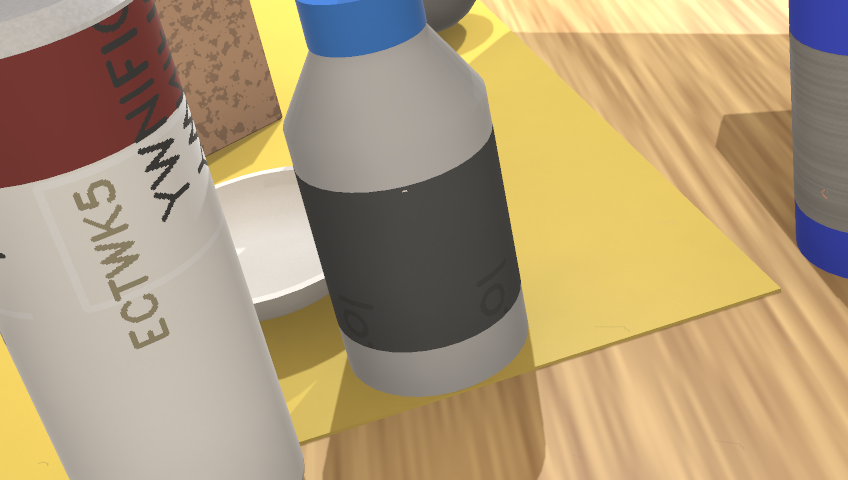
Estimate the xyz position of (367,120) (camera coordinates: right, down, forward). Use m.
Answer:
(-0.013, -0.028, 0.264)

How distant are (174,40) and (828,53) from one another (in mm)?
254

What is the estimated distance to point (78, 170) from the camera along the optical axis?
0.682 ft

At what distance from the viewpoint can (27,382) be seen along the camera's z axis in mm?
240

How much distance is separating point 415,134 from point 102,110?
81 millimetres

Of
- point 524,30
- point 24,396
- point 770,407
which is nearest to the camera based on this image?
point 770,407

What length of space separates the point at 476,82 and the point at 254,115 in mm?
209

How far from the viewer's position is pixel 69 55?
0.20 meters

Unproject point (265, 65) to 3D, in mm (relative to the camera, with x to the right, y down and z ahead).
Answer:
(-66, -72, 468)

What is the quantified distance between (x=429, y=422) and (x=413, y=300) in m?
0.03

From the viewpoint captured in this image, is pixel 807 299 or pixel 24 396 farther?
pixel 24 396

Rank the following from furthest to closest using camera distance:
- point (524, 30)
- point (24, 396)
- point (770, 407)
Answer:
point (524, 30) > point (24, 396) > point (770, 407)

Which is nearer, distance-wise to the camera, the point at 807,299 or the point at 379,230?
the point at 379,230

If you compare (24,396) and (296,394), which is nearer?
(296,394)

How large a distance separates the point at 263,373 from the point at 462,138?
0.239ft

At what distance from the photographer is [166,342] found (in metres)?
0.23

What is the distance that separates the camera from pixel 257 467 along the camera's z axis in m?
0.26

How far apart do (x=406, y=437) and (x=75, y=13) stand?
14.0 cm

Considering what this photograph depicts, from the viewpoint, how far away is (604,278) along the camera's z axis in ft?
1.09

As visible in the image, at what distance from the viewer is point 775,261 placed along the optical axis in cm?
32.4

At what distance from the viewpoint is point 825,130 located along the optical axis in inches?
11.52

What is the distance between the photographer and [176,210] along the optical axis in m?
0.22

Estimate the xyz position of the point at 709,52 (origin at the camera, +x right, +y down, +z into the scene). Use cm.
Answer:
(11.5, -7.6, 45.6)
